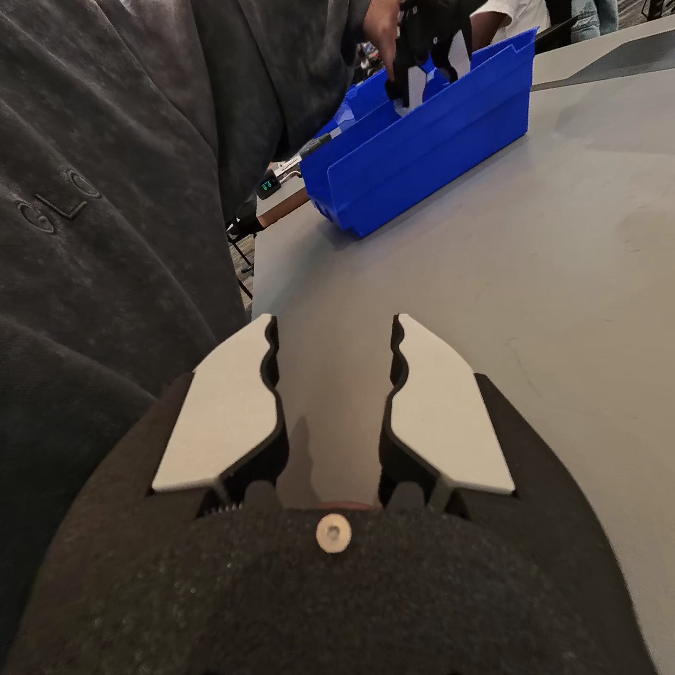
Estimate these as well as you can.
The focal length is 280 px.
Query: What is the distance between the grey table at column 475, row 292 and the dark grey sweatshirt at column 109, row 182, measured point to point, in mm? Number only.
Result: 327
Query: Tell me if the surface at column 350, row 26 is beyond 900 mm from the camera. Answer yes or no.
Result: No
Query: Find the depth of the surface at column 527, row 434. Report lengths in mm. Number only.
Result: 71
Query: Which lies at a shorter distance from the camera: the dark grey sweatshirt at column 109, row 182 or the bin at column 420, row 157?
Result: dark grey sweatshirt
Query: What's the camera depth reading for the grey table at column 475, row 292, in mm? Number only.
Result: 231
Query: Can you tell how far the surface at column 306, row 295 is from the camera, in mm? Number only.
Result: 368
